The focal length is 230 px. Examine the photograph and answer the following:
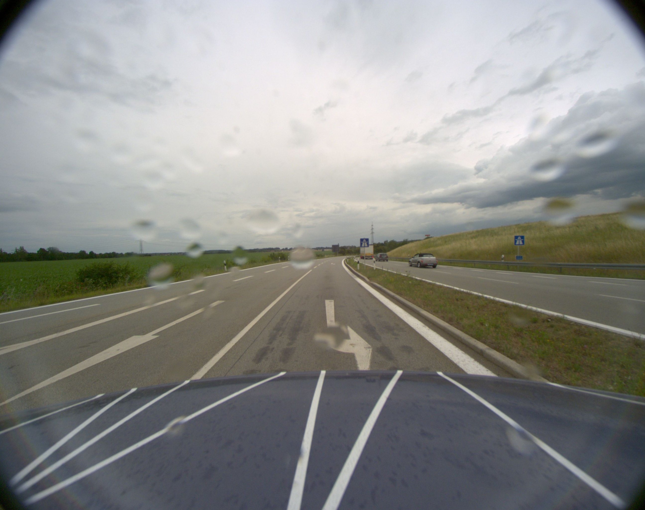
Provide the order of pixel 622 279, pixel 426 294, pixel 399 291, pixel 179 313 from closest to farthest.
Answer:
pixel 179 313 < pixel 426 294 < pixel 399 291 < pixel 622 279

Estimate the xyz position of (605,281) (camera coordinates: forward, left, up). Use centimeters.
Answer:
(1199, -1490, -125)

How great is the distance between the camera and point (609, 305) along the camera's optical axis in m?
6.47

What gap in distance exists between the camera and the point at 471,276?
15354 millimetres

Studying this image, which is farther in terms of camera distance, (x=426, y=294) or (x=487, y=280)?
(x=487, y=280)

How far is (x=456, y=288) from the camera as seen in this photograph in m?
9.79

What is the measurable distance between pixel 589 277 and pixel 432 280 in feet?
32.9

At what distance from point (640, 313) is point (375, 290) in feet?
22.7

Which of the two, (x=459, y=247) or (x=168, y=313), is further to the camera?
(x=459, y=247)

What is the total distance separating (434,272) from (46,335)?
66.2 ft

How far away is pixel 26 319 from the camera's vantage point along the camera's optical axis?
6.67m

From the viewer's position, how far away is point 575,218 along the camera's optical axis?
4113cm

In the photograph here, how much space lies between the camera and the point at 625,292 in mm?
8594

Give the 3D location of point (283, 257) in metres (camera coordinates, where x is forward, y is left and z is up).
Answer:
(48.53, 8.74, -0.04)

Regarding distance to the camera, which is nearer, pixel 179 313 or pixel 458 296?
pixel 179 313

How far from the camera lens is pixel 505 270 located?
1917cm

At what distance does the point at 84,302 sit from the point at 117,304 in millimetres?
2551

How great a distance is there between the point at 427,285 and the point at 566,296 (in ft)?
14.7

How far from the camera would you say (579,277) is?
540 inches

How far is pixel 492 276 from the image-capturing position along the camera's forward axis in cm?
1525

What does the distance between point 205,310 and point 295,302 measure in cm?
270

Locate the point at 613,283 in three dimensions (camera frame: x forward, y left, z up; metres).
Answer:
(10.92, -13.96, -1.26)

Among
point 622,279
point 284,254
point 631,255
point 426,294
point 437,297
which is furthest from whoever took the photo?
point 284,254
